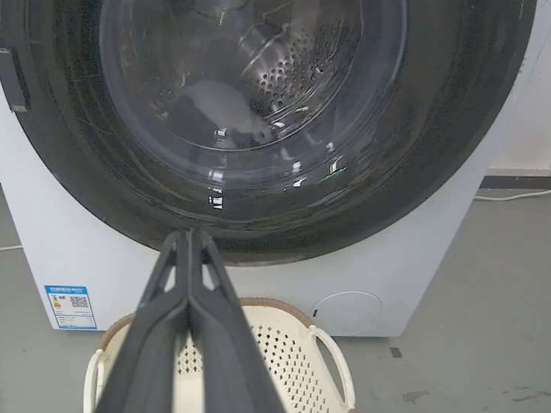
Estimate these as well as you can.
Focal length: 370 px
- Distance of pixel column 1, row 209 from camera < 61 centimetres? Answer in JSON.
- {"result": false}
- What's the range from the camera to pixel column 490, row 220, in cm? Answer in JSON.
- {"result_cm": 108.8}
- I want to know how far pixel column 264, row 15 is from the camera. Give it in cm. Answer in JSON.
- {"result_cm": 40.7}
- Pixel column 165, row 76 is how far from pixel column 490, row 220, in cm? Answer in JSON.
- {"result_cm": 97.3}
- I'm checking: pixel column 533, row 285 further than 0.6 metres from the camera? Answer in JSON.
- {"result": true}
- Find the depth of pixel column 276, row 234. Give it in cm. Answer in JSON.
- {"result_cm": 46.4}
